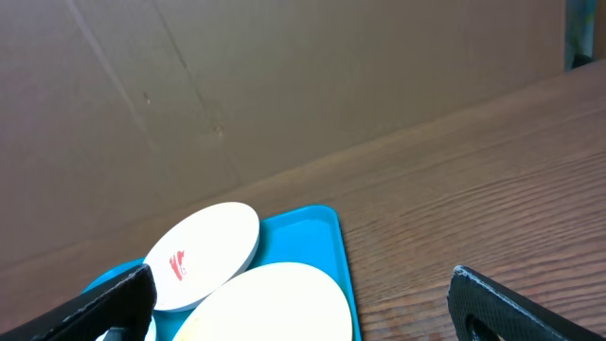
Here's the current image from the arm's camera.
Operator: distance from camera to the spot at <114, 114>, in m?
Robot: Approximately 0.602 metres.
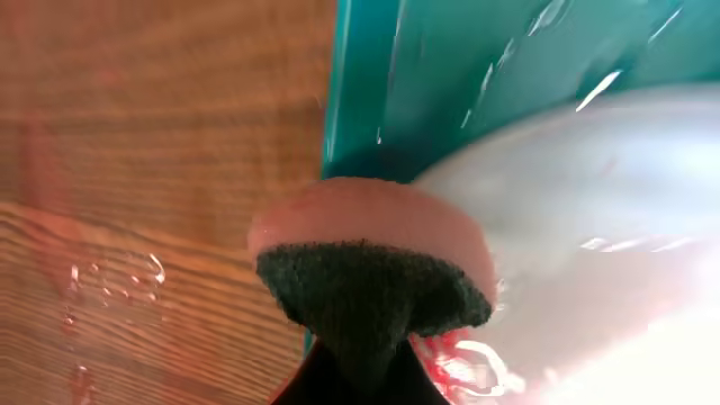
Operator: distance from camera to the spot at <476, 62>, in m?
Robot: Approximately 0.107 metres.
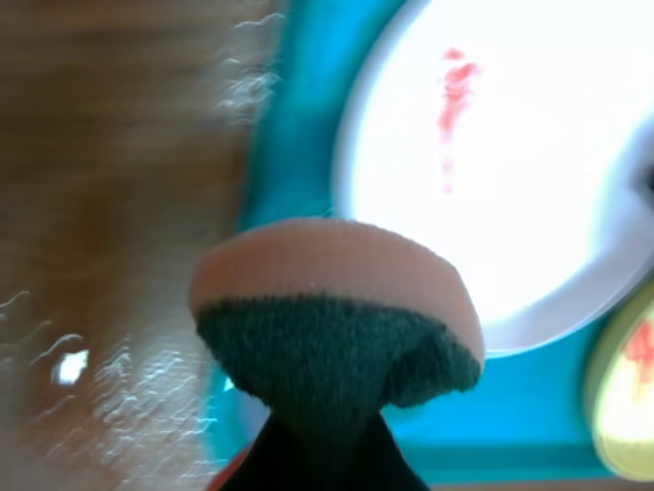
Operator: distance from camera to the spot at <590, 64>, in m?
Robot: Approximately 0.201 metres.
